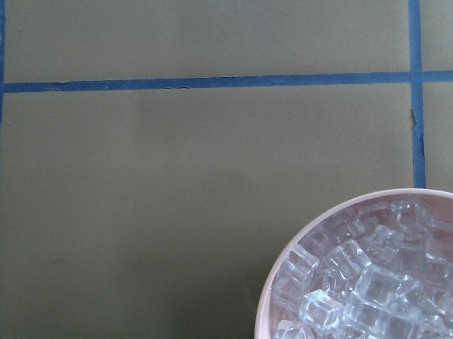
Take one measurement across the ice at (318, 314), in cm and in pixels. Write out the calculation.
Actual size ≈ 2.5 cm
Edge pixels: (311, 325), (330, 297)
Size in the image = √((330 - 311)² + (325 - 297)²) = 34 px
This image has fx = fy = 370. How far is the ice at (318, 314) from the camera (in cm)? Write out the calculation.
Depth = focal length × actual size / size in the image = 370 × 2.5 / 34 = 27.2 cm
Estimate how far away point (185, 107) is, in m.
0.355
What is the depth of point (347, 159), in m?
0.334
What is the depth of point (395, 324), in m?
0.264
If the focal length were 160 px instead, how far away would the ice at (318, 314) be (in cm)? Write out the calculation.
Depth = focal length × actual size / size in the image = 160 × 2.5 / 34 = 11.8 cm
